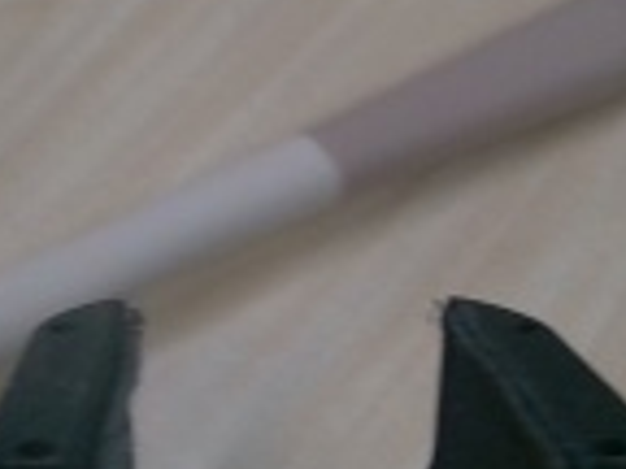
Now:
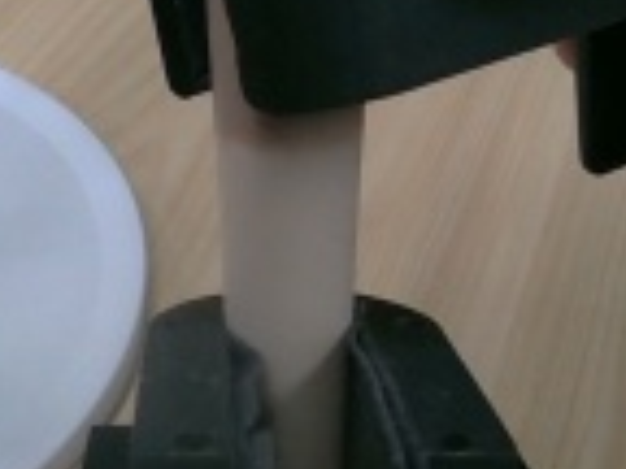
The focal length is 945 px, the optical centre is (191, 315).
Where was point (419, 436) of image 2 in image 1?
on the gripper
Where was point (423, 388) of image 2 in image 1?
on the gripper
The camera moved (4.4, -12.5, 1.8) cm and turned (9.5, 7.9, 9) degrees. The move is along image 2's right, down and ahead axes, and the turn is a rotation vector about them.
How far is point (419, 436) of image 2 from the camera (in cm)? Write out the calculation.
Same point in image 1: it moves with the camera, so can't triangulate
Estimated depth ≈ 7.8 cm
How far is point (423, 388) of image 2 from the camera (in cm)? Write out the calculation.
Same point in image 1: it moves with the camera, so can't triangulate
Estimated depth ≈ 8.6 cm
